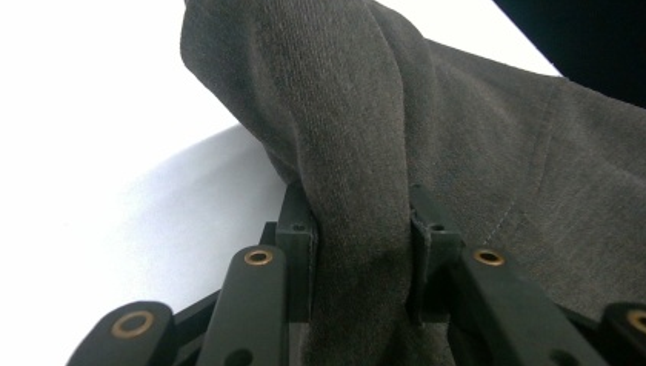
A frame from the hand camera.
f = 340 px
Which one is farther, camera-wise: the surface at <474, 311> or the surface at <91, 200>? surface at <91, 200>
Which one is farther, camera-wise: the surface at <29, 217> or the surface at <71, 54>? surface at <71, 54>
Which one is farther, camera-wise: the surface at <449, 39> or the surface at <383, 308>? surface at <449, 39>
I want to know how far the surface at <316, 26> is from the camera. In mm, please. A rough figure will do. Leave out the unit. 74
